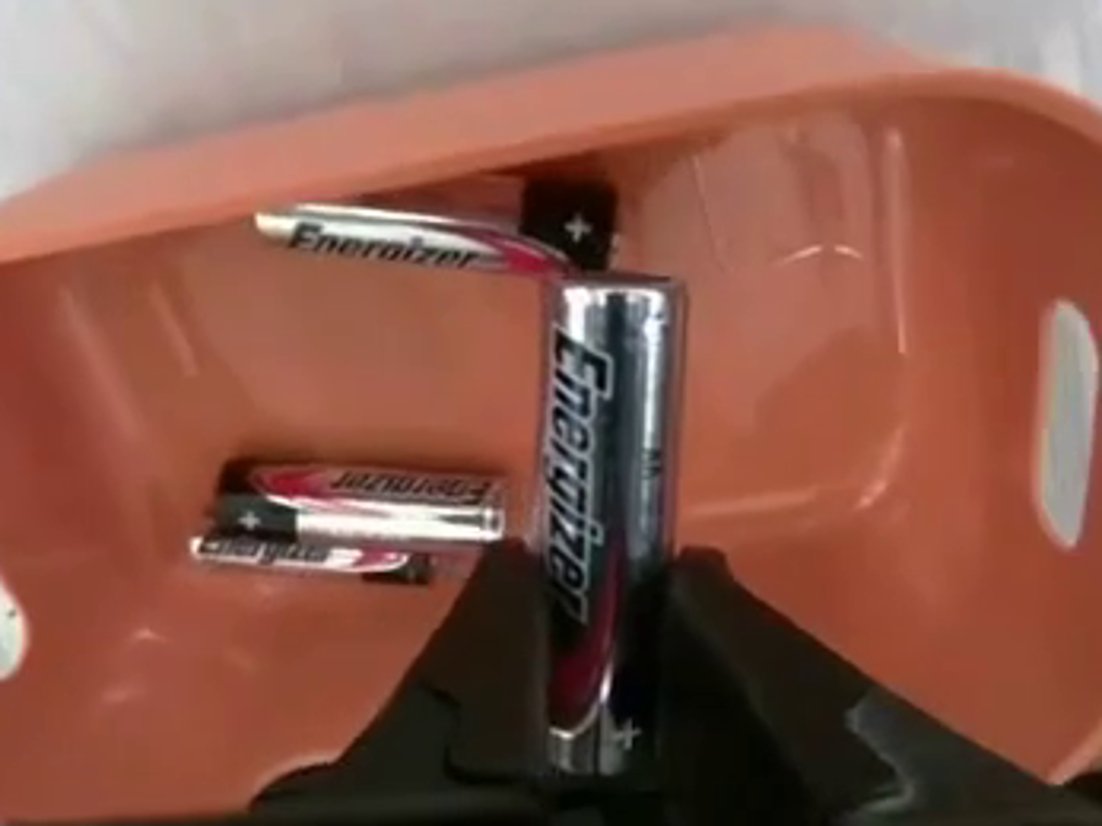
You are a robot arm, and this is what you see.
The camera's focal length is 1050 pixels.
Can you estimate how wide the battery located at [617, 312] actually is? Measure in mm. roughly 13 millimeters
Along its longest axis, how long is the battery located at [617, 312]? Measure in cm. That's around 4.8 centimeters.
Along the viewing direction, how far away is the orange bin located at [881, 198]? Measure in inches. Maybe 6.1 inches.
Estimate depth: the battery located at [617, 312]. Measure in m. 0.095 meters, roughly.
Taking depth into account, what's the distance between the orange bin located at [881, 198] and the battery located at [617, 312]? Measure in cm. About 7.8 centimeters, straight-line.
